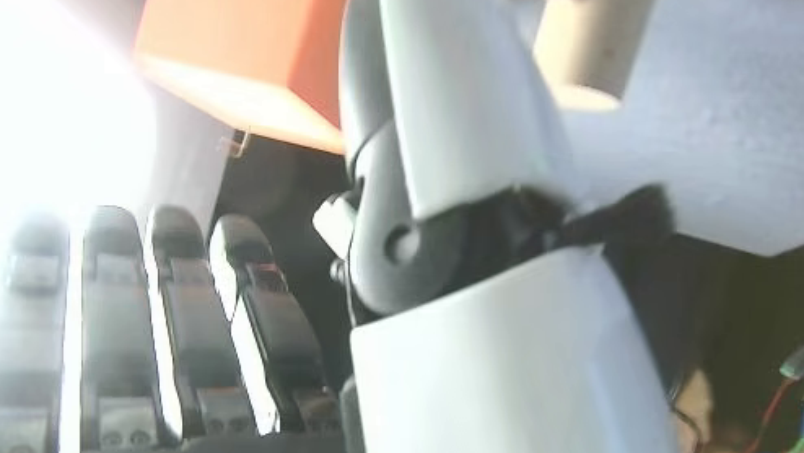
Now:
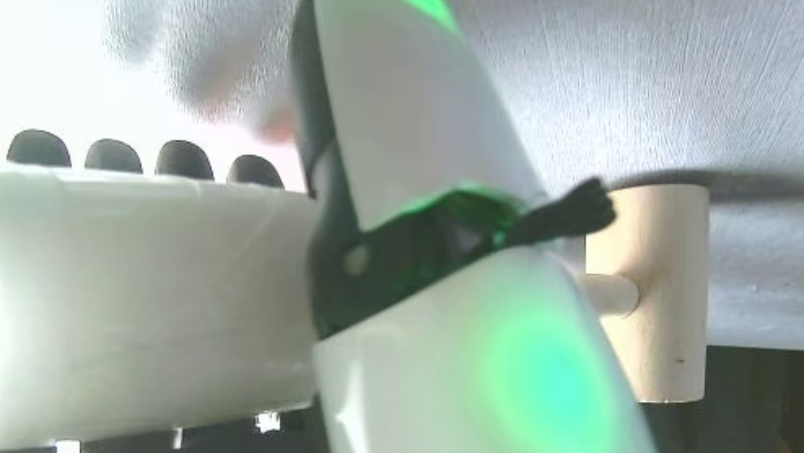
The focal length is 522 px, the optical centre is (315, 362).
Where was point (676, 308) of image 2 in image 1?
[615, 4]
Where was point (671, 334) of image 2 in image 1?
[605, 26]
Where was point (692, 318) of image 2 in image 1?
[627, 19]
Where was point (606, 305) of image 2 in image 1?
out of view
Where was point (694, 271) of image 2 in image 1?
out of view
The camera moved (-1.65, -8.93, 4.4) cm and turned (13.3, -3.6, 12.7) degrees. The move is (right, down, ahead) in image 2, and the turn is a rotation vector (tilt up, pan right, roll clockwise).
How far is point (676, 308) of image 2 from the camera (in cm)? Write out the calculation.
Match in image 1: (615, 4)
Lens distortion: too large to triangulate
Depth by eye ≈ 15.2 cm
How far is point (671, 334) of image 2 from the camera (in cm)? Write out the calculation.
Match in image 1: (605, 26)
Lens distortion: too large to triangulate
Depth by eye ≈ 15.3 cm
